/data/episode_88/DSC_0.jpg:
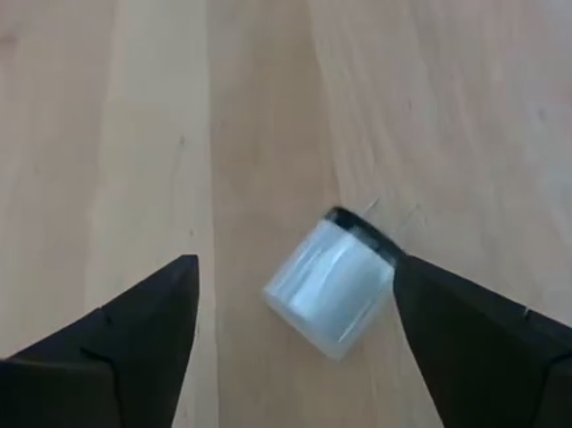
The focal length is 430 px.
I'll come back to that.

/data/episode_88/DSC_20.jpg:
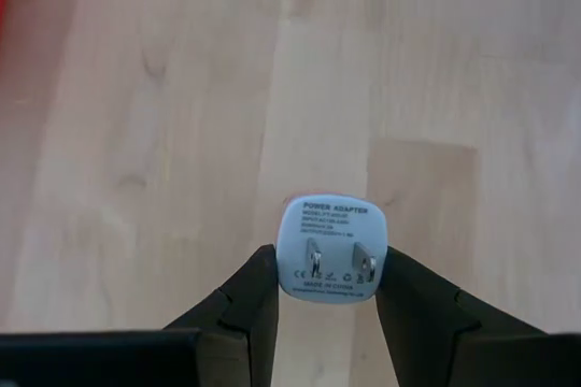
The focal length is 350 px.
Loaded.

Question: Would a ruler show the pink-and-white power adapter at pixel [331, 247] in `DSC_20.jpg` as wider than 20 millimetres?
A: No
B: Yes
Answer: B: Yes

